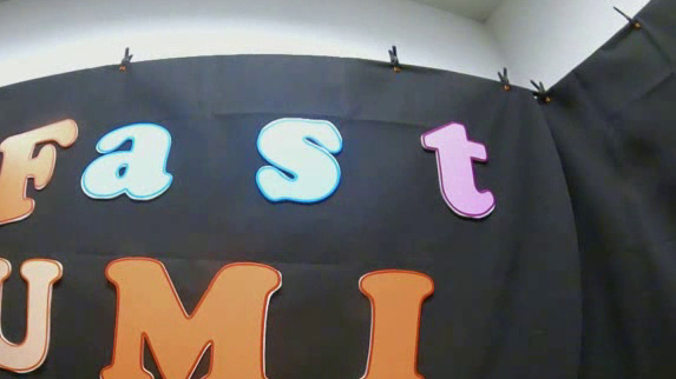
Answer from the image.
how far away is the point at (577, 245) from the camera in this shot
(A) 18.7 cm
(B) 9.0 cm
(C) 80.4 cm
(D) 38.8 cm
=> C
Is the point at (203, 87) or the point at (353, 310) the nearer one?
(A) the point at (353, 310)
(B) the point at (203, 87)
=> A
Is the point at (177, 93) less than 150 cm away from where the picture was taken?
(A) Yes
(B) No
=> A
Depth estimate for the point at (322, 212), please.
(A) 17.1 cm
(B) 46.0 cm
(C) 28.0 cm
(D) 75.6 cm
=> D
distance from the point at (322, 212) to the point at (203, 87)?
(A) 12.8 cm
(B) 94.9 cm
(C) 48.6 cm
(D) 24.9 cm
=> C
